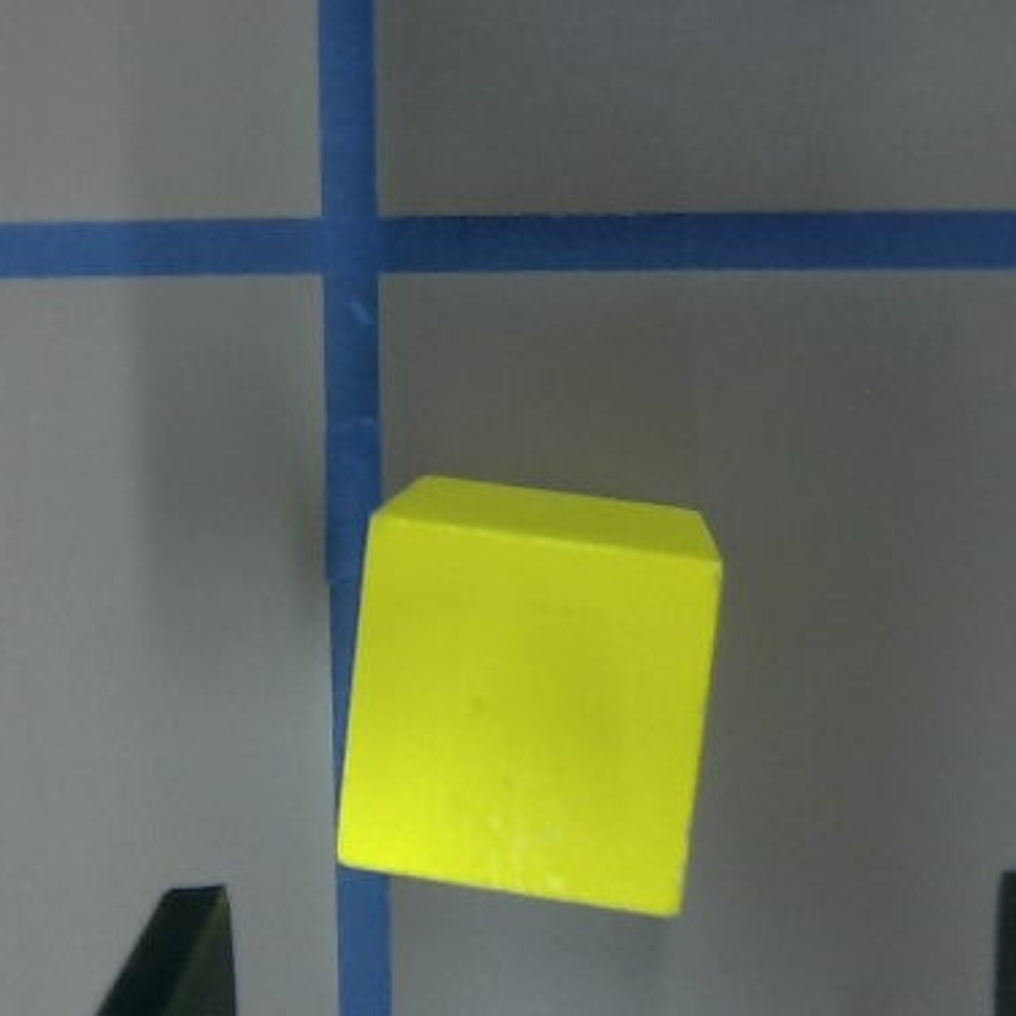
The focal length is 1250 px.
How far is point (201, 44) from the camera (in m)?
0.218
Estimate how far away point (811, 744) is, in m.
0.221
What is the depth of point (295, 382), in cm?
22.2
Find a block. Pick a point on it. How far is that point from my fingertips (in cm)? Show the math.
Where the fingertips would meet: pixel (607, 908), depth ≈ 16.0 cm
Block: pixel (536, 622), depth ≈ 17.1 cm
Forward = object depth − fingertip depth = 17.1 − 16.0 = 1.1 cm
Right of the fingertips ≈ -0.9 cm
Down from the fingertips ≈ -3.5 cm
Straight-line distance = √(forward² + right² + down²) = √(1.1² + (-0.9)² + (-3.5)²) = 3.8 cm
